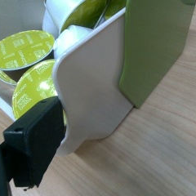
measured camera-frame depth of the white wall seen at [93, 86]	4 inches
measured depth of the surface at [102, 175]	6 inches
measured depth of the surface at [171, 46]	7 inches
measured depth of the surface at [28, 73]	5 inches
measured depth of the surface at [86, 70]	3 inches
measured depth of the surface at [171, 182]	6 inches
